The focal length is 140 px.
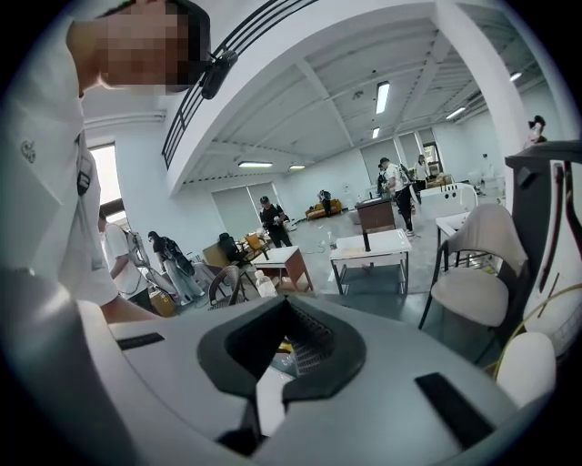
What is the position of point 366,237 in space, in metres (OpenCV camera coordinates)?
(0.628, 0.069, 1.044)

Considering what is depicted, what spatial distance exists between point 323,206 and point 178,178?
15.766ft

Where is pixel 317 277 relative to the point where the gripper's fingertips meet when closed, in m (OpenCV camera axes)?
(0.498, 0.792, 2.187)

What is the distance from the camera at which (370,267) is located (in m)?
1.29

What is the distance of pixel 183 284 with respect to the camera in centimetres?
229.1

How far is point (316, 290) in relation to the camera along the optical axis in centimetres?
197.4

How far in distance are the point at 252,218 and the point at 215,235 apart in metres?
1.60

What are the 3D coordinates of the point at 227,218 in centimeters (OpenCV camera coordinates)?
(-206.0, -32.7, 434.2)

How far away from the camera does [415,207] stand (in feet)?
9.96

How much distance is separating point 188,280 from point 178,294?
1.314ft

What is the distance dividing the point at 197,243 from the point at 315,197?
15.050 ft

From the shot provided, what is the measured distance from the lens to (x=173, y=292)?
2241 millimetres

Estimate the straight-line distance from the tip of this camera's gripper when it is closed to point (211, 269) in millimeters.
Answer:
1669

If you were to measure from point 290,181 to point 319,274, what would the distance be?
469.2cm

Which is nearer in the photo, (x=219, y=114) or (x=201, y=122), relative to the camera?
(x=219, y=114)

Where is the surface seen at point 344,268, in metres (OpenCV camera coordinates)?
(0.649, 0.479, 1.535)

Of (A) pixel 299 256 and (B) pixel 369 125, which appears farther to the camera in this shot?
(B) pixel 369 125

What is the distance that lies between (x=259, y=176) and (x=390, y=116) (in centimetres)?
489.3

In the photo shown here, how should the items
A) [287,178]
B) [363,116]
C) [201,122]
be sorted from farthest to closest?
[287,178] → [363,116] → [201,122]

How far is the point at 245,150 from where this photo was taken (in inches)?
105.52

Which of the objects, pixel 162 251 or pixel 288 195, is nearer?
pixel 162 251

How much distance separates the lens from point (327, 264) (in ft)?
8.40

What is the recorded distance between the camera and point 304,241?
13.399 feet

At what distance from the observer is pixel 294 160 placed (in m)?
4.64

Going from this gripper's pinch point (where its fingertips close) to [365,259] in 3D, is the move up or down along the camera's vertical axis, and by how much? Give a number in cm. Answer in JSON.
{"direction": "down", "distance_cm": 21.9}

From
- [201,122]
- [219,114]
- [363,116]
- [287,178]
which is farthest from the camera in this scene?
[287,178]

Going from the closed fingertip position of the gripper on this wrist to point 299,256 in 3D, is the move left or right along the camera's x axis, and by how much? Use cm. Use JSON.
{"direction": "right", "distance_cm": 14.4}
